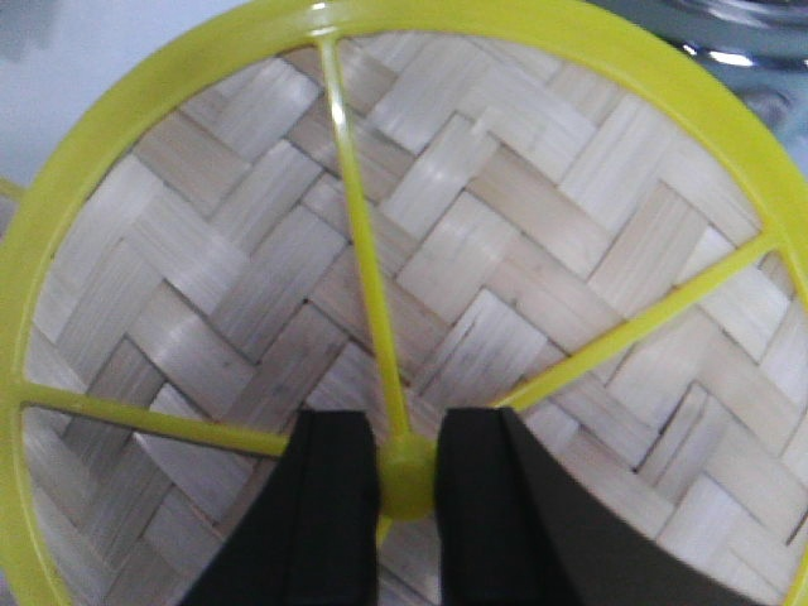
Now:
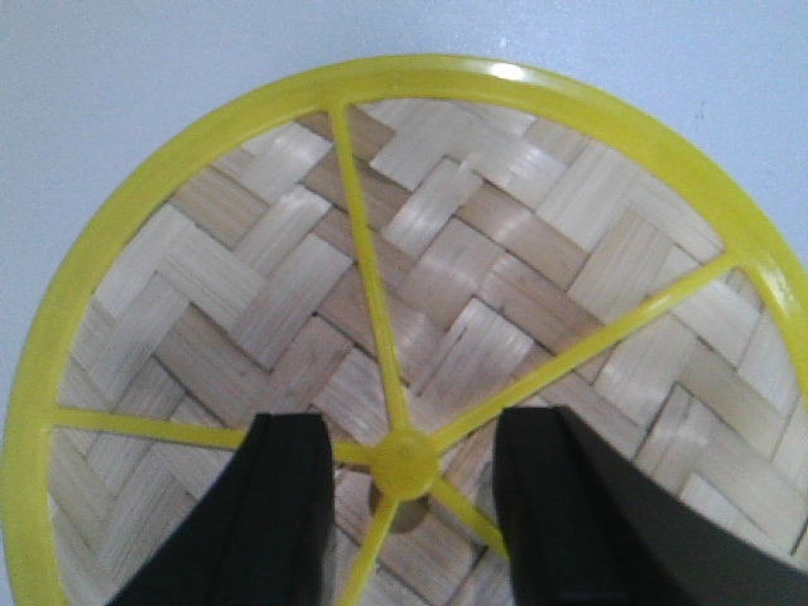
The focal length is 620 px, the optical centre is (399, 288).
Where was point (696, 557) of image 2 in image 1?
on the gripper
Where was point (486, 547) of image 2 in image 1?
out of view
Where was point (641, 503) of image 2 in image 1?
on the gripper
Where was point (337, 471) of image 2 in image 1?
out of view
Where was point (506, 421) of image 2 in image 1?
on the gripper
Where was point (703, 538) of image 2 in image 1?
on the gripper
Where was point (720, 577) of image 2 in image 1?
on the gripper
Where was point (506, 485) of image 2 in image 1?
on the gripper
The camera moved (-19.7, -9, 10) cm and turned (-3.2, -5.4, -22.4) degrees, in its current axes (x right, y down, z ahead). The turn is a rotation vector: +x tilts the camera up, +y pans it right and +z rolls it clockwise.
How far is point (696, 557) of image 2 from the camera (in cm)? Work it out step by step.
In image 1: it moves with the camera, so can't triangulate
Depth by eye ≈ 7.0 cm
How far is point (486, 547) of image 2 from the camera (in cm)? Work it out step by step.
In image 1: out of view, so can't triangulate
Depth by eye ≈ 15.4 cm
